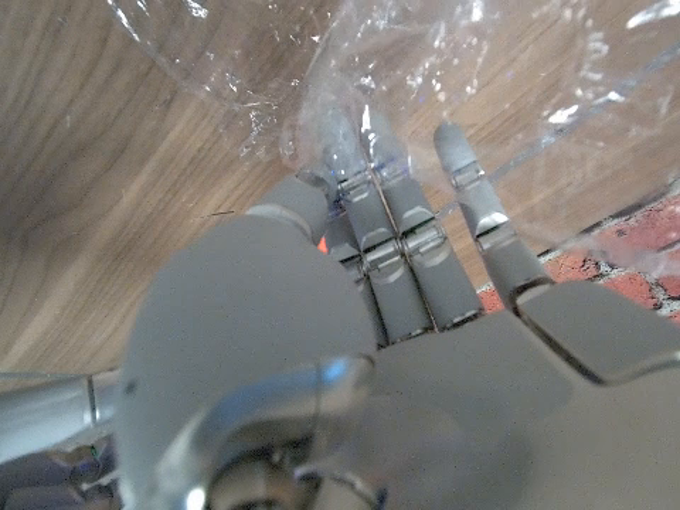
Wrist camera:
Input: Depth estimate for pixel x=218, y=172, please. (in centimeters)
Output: approx. 25.7 cm
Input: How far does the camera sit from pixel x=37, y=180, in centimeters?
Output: approx. 23.8 cm
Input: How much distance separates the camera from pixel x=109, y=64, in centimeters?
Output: approx. 19.0 cm
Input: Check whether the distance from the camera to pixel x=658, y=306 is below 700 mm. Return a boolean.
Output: true
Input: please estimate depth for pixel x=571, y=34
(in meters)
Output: approx. 0.215 m
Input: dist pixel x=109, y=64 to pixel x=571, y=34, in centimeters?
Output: approx. 29.9 cm
